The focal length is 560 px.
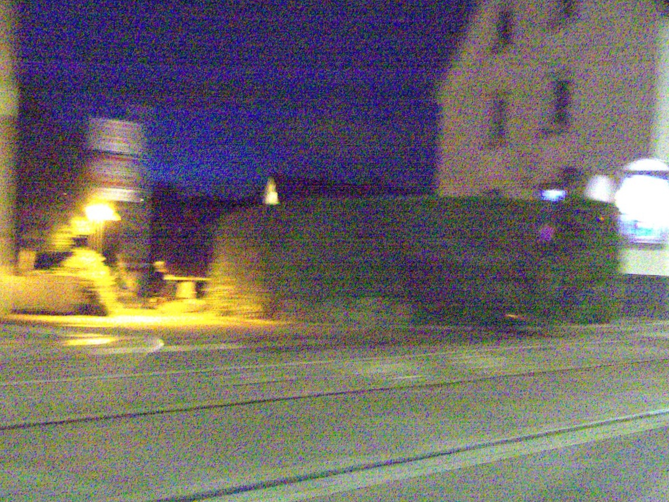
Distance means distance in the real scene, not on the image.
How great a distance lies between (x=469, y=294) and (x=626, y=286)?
17.8 ft

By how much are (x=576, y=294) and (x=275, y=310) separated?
25.6 ft

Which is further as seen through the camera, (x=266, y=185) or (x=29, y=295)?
(x=266, y=185)

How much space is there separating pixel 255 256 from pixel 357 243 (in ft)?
14.4

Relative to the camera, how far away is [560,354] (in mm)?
8274

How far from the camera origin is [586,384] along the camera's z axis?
649 cm

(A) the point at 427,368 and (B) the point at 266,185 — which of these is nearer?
(A) the point at 427,368

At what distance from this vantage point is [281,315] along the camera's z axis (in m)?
14.5

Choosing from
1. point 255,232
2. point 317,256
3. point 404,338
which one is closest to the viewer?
point 404,338

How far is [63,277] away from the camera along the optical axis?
19597 millimetres

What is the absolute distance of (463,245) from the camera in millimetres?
11288

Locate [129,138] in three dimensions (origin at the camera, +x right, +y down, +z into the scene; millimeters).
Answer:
(-3828, -2033, 10974)

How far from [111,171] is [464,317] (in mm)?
7519

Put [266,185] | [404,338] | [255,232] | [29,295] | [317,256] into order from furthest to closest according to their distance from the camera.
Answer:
1. [266,185]
2. [29,295]
3. [255,232]
4. [317,256]
5. [404,338]

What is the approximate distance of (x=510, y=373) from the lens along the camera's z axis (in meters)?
6.95

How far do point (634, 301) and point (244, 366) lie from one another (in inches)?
445

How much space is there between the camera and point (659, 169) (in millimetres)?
13769

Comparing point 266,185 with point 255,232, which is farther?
point 266,185

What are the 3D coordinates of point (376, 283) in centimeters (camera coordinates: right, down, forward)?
(95, 70, 1233)

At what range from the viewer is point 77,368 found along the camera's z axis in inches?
255

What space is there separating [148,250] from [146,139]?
207 ft

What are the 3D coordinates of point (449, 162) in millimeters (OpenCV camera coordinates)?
(4333, -3177, 20721)

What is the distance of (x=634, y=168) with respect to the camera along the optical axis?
13981 mm
